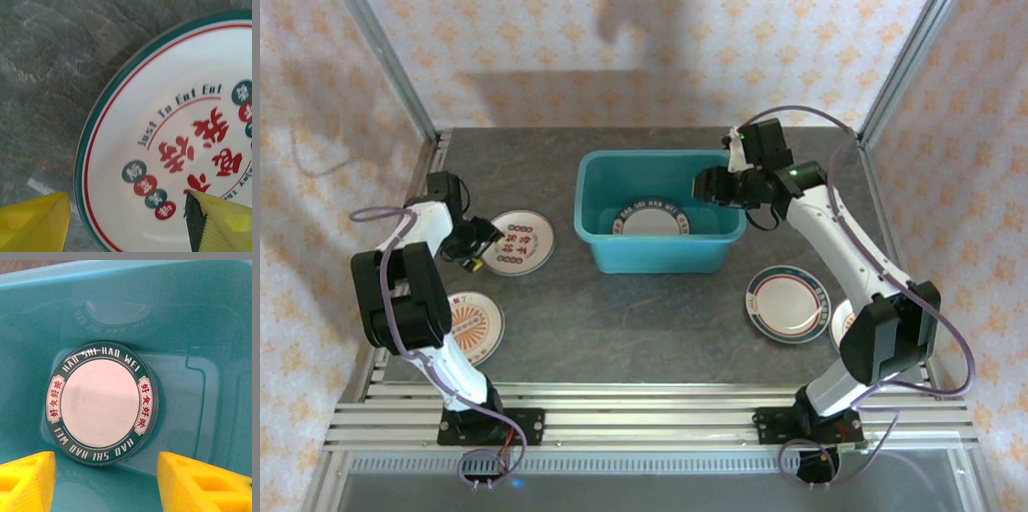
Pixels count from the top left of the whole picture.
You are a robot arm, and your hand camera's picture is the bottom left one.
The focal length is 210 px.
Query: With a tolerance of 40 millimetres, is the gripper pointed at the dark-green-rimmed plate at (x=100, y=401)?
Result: nope
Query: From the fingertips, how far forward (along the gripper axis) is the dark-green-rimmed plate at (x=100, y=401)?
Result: roughly 20.3 centimetres
